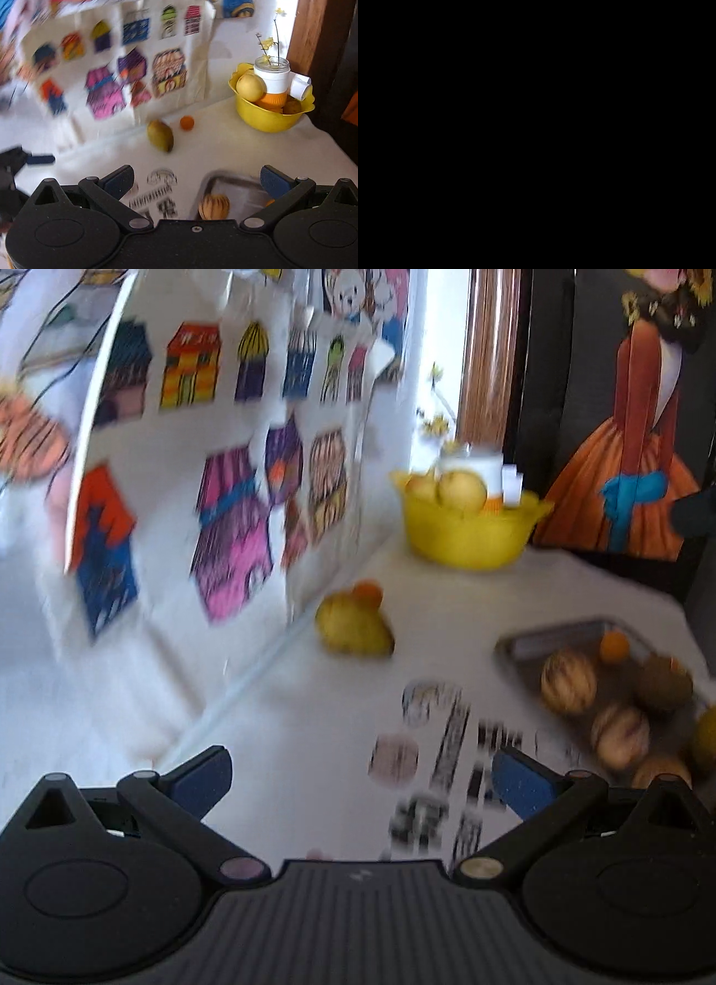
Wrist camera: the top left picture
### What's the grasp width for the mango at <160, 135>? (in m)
~0.070 m

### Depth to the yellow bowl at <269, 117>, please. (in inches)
~15.5 in

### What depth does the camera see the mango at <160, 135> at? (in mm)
~395 mm

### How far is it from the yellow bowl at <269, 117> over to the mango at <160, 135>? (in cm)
~23.0 cm

